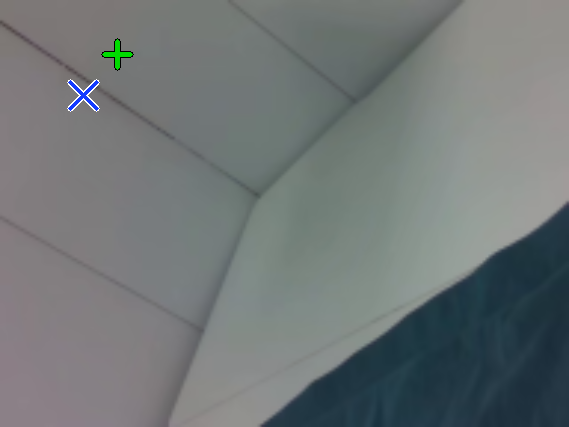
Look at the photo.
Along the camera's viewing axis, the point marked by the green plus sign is 111.4 cm out.
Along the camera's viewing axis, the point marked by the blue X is 116.8 cm out.
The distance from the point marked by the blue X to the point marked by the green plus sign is 12.8 cm.
